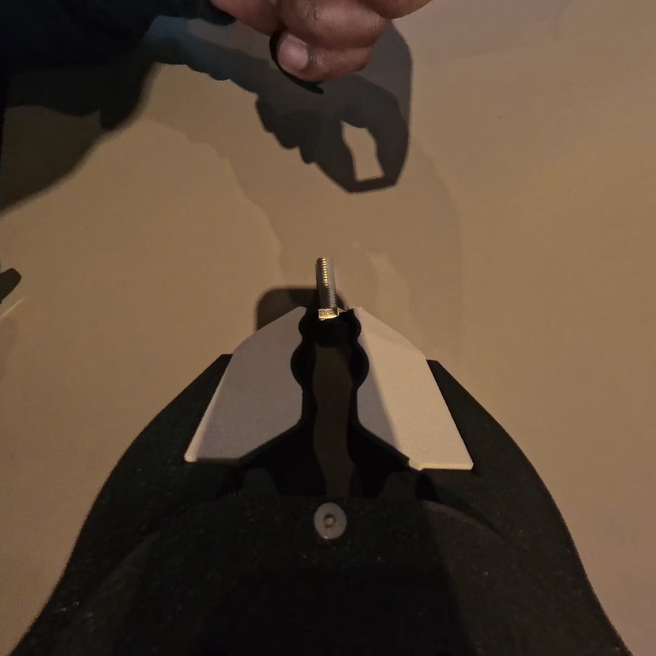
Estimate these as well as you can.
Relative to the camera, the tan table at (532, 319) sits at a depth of 145 millimetres.
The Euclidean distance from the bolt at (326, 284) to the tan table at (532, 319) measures 110 millimetres.
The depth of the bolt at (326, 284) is 142 millimetres.
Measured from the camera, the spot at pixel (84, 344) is 152 millimetres away.
